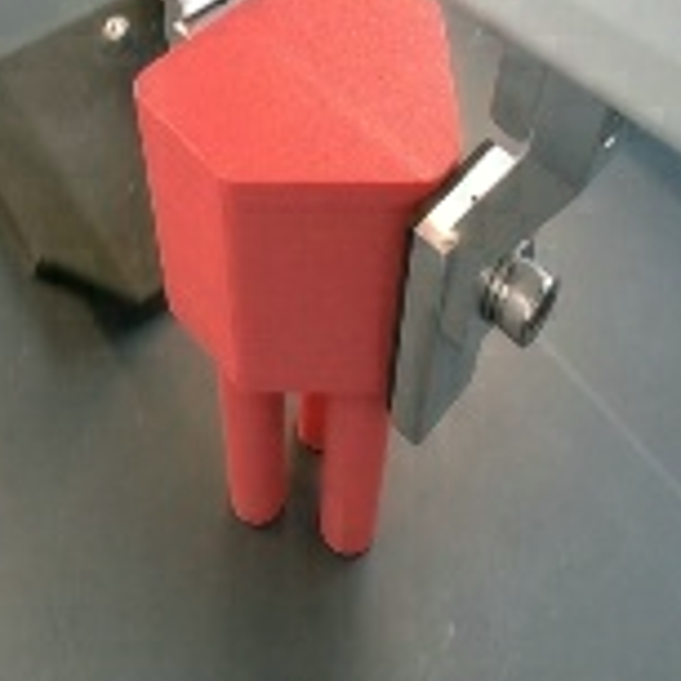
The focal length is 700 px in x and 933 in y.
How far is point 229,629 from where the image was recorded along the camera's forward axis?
0.578ft

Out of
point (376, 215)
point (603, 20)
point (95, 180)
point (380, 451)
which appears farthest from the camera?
point (95, 180)

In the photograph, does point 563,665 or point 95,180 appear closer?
point 563,665

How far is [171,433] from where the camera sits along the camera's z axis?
0.204 m

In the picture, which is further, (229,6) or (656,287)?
(656,287)

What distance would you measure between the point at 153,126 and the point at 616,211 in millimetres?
192

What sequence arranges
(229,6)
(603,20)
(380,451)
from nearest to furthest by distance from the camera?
(603,20), (229,6), (380,451)

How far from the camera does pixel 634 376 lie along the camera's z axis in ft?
0.741

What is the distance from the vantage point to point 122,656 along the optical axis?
0.559 feet

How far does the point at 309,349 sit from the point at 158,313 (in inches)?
4.15

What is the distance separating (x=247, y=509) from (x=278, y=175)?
0.090m

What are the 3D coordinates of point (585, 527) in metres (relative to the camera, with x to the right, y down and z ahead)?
(0.069, 0.040, 0.198)

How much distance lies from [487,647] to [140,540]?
3.77 inches

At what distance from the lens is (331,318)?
0.431 ft

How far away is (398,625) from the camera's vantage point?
0.180m

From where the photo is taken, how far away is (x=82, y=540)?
0.608ft

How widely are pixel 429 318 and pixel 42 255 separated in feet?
0.387

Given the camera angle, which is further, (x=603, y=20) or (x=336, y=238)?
(x=336, y=238)

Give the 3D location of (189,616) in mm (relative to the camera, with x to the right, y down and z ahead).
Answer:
(-40, 55, 177)

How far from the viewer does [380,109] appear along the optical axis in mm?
124

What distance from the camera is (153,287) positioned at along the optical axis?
0.731 ft

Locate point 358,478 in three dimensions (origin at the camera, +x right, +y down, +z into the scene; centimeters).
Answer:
(0.4, 2.5, 16.9)

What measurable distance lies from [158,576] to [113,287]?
0.069 meters
